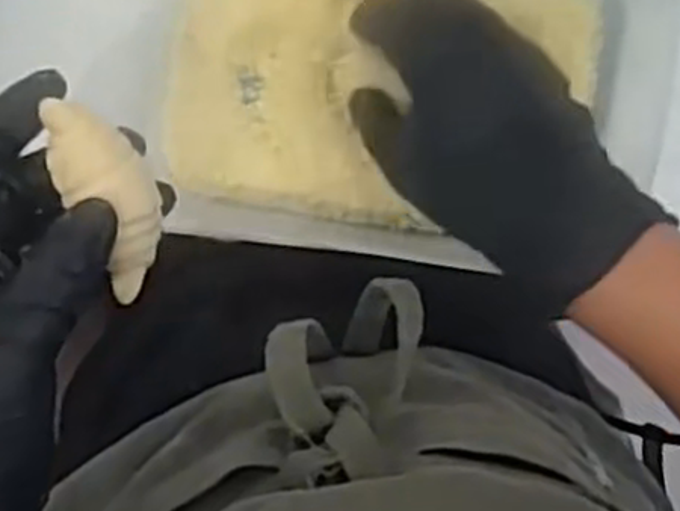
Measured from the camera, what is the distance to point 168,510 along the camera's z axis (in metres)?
0.391

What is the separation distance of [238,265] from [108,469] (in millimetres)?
109

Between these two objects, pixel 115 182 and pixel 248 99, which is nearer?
pixel 115 182

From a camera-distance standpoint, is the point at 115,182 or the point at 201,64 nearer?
the point at 115,182

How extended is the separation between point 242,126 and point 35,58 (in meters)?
0.100

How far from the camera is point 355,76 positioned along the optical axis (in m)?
0.487

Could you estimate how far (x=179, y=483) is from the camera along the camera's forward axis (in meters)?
0.398

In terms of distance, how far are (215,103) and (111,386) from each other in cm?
14.1

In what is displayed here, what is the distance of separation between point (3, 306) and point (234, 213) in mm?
186

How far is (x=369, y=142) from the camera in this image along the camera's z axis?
0.475 m

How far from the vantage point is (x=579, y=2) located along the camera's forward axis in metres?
0.509

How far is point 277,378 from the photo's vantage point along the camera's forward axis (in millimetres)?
387

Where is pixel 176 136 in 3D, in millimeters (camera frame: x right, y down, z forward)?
(-76, -55, 496)

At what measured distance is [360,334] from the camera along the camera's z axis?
1.535 ft

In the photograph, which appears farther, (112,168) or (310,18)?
(310,18)

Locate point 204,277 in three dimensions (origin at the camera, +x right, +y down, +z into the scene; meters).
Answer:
(-0.064, 0.010, 0.507)

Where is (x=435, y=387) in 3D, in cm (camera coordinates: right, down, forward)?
(3.8, 5.2, 42.5)

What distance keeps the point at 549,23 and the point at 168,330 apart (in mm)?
232

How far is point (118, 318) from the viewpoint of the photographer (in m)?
0.511

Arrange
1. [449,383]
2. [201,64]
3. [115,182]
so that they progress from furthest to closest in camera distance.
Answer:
1. [201,64]
2. [449,383]
3. [115,182]

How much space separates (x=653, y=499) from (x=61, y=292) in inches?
11.12

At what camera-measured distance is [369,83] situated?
0.483 meters

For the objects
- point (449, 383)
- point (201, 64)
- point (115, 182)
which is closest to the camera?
point (115, 182)
